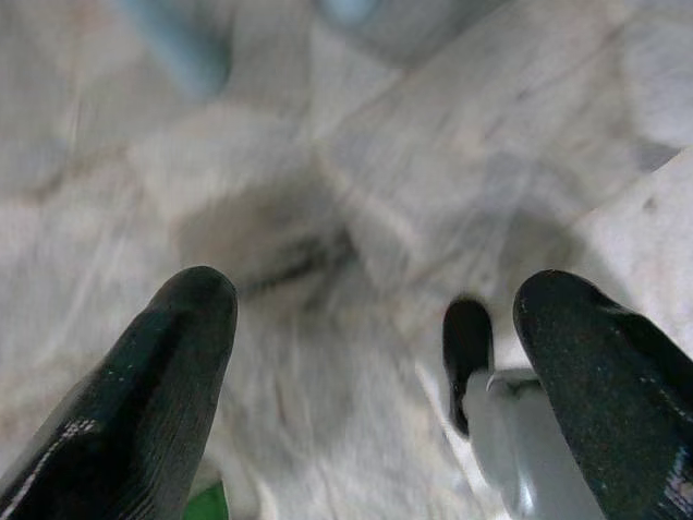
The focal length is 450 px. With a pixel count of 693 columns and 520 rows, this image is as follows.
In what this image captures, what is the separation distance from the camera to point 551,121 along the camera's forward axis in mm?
657

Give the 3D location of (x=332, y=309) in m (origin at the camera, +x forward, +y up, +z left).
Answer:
(0.708, -0.079, 0.021)

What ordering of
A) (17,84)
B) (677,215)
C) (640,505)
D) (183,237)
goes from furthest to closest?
(17,84) → (183,237) → (677,215) → (640,505)

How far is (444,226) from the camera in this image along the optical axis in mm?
679

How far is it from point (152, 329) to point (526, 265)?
65.4cm

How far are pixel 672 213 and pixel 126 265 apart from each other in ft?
2.879

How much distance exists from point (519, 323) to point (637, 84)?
710mm

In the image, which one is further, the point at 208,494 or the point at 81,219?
the point at 81,219

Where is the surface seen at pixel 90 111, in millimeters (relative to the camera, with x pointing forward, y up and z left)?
(855, 285, 491)

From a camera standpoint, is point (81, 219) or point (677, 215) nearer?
point (677, 215)

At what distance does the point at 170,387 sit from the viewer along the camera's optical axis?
66mm

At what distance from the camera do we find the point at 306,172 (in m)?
0.731

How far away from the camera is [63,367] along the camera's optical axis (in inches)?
32.42

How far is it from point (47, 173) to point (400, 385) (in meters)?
0.778

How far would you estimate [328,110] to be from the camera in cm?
72.7

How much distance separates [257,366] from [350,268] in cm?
22.4

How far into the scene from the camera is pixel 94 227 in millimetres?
824

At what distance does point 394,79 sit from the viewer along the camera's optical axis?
706 mm

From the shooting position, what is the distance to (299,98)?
0.739 metres

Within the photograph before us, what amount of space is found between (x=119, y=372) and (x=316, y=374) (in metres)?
0.669

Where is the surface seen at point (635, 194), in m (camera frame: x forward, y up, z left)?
(0.631, 0.094, -0.416)

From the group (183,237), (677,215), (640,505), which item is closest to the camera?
(640,505)

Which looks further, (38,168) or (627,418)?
(38,168)
